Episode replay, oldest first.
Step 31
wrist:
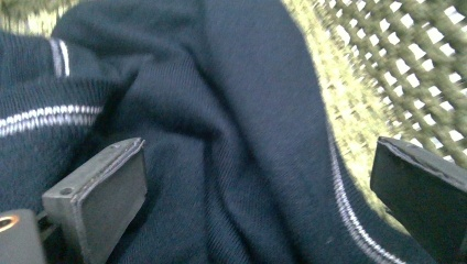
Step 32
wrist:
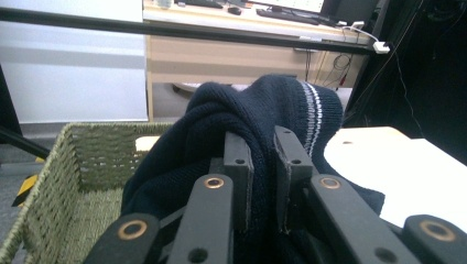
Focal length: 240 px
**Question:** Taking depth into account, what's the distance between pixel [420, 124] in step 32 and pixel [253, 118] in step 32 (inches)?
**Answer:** Pixel [253, 118] in step 32 lies at a distance from pixel [420, 124] in step 32 of about 61.1 inches.

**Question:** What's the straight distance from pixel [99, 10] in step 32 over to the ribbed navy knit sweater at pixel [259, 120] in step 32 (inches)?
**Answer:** From pixel [99, 10] in step 32 to the ribbed navy knit sweater at pixel [259, 120] in step 32 it is 51.6 inches.

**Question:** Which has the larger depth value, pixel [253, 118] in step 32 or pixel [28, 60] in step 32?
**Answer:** As for pixel [253, 118] in step 32 and pixel [28, 60] in step 32, the farther away is pixel [28, 60] in step 32.

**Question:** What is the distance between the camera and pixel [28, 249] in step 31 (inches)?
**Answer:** In camera coordinates, pixel [28, 249] in step 31 has a depth of 1.8 inches.

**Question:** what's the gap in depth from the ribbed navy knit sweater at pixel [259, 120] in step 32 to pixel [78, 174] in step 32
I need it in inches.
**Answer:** From the camera, pixel [78, 174] in step 32 is more distant than the ribbed navy knit sweater at pixel [259, 120] in step 32 by 9.5 inches.

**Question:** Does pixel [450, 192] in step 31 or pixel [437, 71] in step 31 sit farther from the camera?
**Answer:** Depth comparison of pixel [450, 192] in step 31 and pixel [437, 71] in step 31: the farther is pixel [437, 71] in step 31.

